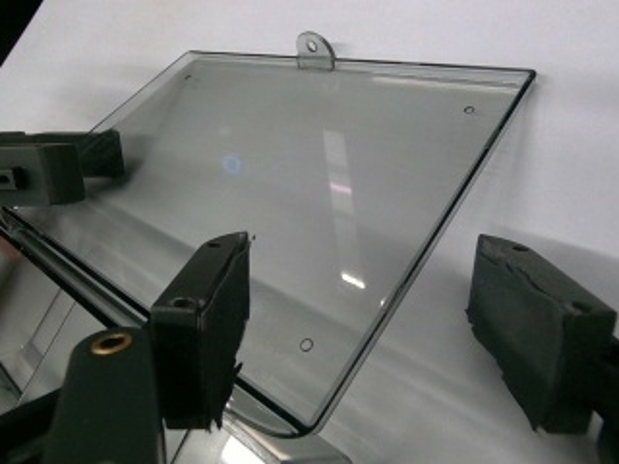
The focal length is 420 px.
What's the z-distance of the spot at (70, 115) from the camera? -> 11.6 in
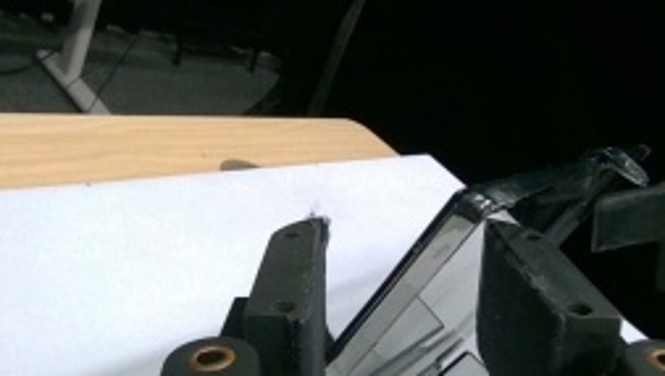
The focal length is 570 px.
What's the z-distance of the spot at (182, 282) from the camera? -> 11.4 in
